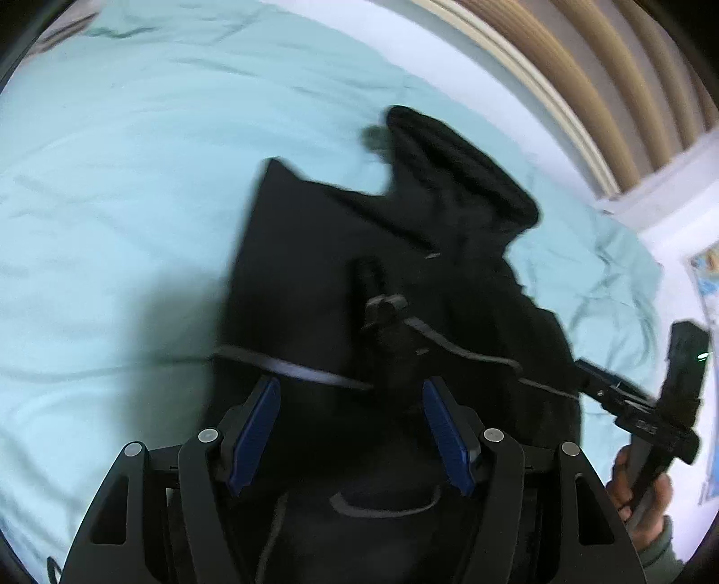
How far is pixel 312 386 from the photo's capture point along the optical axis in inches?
6.53

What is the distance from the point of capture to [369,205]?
24.7cm

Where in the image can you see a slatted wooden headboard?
[607,66]

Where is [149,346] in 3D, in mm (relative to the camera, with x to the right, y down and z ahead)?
(-121, 25, 129)

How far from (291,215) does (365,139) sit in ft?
0.668

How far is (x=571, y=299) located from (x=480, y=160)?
406 mm

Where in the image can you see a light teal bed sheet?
[111,179]

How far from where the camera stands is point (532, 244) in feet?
1.569

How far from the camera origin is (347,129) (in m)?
0.306

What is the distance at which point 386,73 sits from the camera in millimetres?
389

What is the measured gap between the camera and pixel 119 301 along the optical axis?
12.5 centimetres

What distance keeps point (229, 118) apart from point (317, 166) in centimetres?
11.1

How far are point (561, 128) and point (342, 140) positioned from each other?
0.715 m

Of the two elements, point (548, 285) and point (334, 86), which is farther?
point (548, 285)

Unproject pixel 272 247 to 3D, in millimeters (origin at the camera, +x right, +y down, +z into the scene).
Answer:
(-55, -38, 176)

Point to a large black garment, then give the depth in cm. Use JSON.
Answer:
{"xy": [360, 233], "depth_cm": 22.9}

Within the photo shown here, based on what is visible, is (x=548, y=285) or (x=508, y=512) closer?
(x=508, y=512)

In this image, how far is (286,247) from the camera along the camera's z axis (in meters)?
0.182

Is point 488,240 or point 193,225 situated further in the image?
point 488,240

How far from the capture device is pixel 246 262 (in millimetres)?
162
